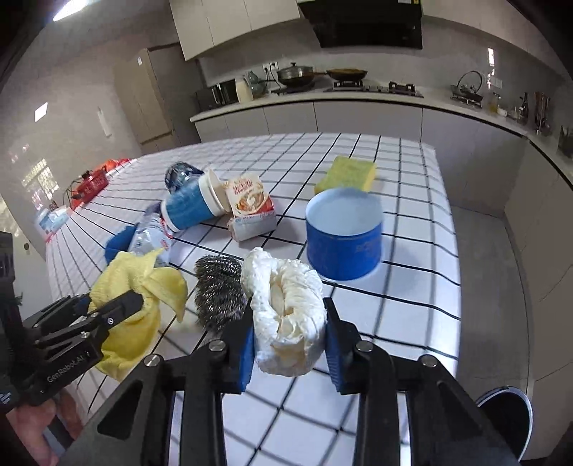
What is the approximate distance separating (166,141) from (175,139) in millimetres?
132

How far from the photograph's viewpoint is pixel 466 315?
0.84 meters

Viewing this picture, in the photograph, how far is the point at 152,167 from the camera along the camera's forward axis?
608 mm

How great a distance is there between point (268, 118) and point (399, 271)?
1723mm

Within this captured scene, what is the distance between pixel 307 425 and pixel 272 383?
43mm

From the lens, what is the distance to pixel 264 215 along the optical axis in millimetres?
234

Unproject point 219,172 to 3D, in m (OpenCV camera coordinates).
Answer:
(-0.142, -0.151, 0.414)

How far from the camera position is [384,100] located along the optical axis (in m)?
1.09

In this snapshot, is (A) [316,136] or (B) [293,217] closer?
(B) [293,217]

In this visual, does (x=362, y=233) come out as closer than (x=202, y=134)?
Yes

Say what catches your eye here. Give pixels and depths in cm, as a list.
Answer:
- steel scourer (218, 290): 16.3 cm
- blue round tin (344, 237): 16.3 cm
- yellow sponge (347, 174): 27.4 cm
- crumpled white paper wad (287, 315): 9.8 cm
- cloth (140, 287): 14.2 cm

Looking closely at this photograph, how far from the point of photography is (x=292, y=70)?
4.450 feet

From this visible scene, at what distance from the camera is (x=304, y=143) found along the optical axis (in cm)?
43.6

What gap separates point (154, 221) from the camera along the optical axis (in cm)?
24.7

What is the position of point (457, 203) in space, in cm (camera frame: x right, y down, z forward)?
(132.7, -34.9, 133.4)

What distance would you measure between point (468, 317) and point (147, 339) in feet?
4.25

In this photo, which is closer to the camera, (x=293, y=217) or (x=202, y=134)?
(x=293, y=217)

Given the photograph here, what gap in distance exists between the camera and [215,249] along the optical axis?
255mm
